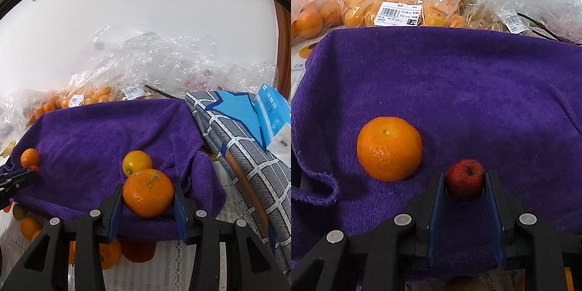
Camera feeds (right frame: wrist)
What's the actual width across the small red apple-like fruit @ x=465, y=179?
0.8 in

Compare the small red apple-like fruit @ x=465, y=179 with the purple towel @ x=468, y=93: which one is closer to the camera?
The small red apple-like fruit

